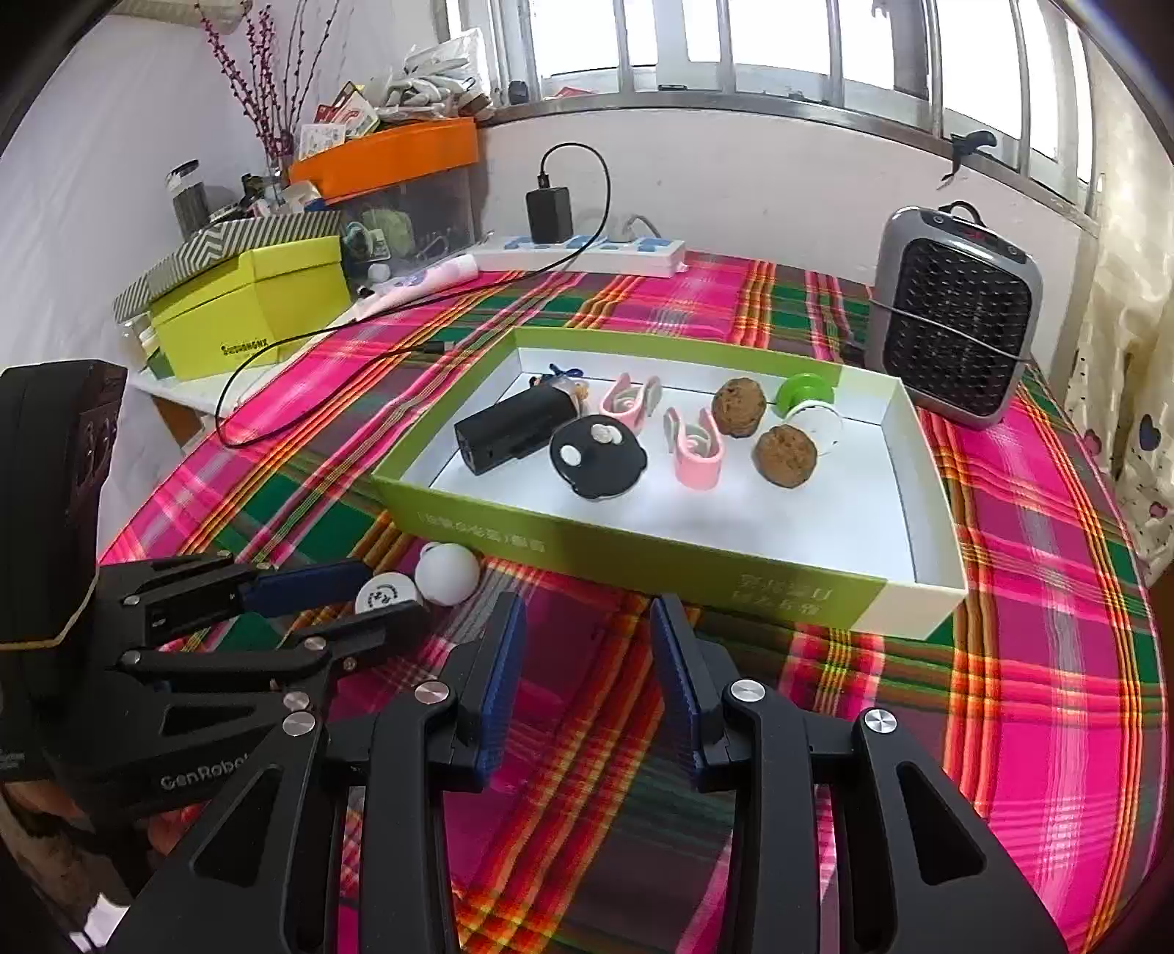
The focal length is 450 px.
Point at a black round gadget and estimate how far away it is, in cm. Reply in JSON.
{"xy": [596, 455], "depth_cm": 20.3}
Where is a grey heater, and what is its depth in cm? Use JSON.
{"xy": [943, 349], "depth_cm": 20.2}
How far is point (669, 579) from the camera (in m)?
0.157
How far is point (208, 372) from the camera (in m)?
0.408
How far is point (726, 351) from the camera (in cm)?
23.6
